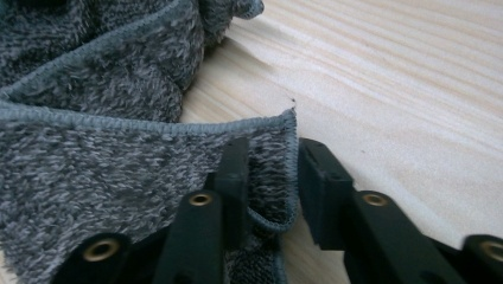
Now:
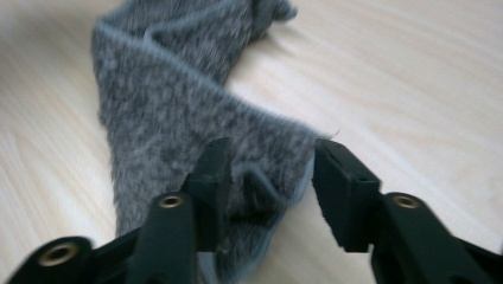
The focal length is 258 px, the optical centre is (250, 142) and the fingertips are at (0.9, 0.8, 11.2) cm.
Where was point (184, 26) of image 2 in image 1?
[104, 49]
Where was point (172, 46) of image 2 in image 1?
[92, 84]
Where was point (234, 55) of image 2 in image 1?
[186, 80]
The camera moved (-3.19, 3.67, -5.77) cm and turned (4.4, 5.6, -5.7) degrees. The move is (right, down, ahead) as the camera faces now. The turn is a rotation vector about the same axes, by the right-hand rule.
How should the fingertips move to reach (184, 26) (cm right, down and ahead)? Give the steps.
In image 1: (104, 49)
Lens distortion: small
Without the rotation = (104, 49) rotated by (-4.4, -5.6, 5.7) degrees = (83, 50)
Disparity in x = 83 − 184 = -101 px
Pixels from centre = 83 − 250 = -167 px
Depth = (focal length × move right − pixels from centre × move ahead) ÷ disparity = (258 × (-3.19) − (-167) × (-5.77)) ÷ (-101) = (-823.02 − 963.59) ÷ (-101) = -1786.61 ÷ (-101) = 17.7 cm
Right of the camera = (x − centre x) × depth ÷ focal length = (184 − 250) × 17.7 ÷ 258 = -4.5 cm
Down from the camera = (y − centre y) × depth ÷ focal length = (26 − 142) × 17.7 ÷ 258 = -8.0 cm
Offset = (right, down, depth) − fingertips = (-4.5, -8.0, 17.7) − (0.9, 0.8, 11.2) = (-5.4, -8.8, 6.5) cm
Would the fingertips close on that exact spot? no
